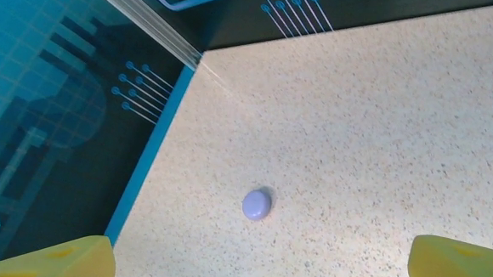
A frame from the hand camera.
Q: how far are the fingertips from the purple disc?
=> Approximately 44.4 centimeters.
